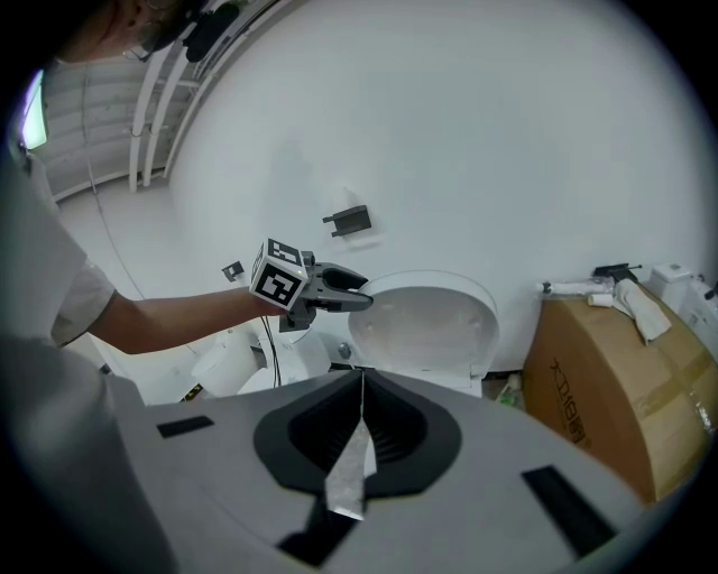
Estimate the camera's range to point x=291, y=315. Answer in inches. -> About 9.8 inches.
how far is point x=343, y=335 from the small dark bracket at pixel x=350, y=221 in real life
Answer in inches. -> It comes to 29.1 inches.
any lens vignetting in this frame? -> Yes, the corners go black around the wide fisheye view.
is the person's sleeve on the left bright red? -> No, the sleeve is white or light grey, not red.
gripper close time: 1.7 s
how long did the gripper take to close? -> The gripper took 1.7 s to close.
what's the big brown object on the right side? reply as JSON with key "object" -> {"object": "cardboard box"}
